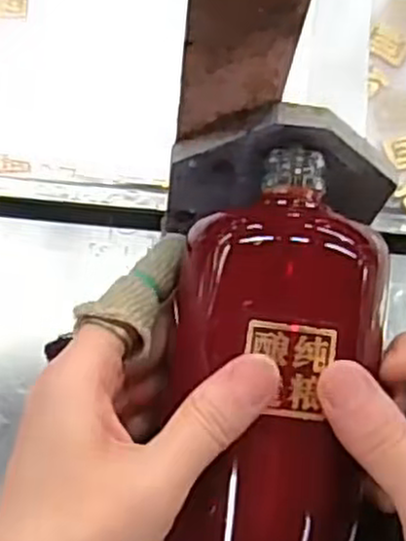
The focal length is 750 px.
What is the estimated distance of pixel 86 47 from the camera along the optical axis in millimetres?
450

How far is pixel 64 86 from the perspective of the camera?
1.454 ft

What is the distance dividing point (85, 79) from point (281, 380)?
0.255m

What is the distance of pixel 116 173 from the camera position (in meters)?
0.423

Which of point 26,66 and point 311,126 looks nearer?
point 311,126

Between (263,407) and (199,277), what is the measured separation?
0.200 feet

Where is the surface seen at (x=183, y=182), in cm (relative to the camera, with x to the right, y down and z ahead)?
(-0.9, -4.0, 34.4)

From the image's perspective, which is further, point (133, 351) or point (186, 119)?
point (186, 119)

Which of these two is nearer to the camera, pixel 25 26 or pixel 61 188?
pixel 61 188

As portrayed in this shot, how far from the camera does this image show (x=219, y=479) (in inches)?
11.31

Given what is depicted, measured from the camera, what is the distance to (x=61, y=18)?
0.454 meters

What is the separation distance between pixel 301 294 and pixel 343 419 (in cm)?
5.2

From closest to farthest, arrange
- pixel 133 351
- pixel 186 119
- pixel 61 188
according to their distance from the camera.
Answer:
pixel 133 351 → pixel 186 119 → pixel 61 188

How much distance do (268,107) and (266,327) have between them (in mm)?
91

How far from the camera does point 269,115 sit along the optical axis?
301 mm

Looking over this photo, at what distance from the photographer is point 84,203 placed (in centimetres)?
40.2

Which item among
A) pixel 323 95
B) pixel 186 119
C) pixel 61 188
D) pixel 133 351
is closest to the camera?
pixel 133 351

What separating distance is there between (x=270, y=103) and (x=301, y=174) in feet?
0.100

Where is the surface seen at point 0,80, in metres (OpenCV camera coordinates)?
(-0.119, -0.111, 0.440)

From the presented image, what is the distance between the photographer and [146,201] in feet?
1.335

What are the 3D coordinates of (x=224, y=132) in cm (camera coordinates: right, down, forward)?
(0.8, -5.6, 31.6)

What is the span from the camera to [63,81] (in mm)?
444

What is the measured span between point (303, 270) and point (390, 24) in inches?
9.25
